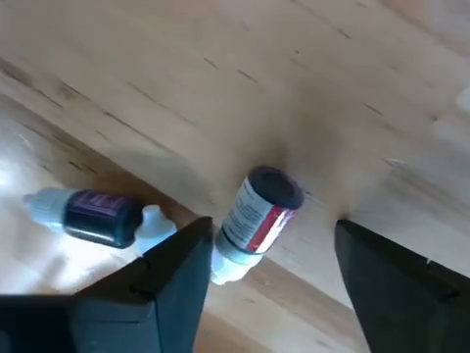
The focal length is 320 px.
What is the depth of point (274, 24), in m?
0.081
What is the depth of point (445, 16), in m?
0.072
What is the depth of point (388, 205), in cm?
9.4
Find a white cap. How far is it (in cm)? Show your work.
Location: (45, 204)
Edge pixels: (40, 224), (52, 189)
Apparent span = √((52 − 40)² + (224 − 189)²) = 37 px
Real span ≈ 1.4 cm
Distance from the camera = focal length × real span / apparent span = 320 × 1.4 / 37 = 12.1 cm
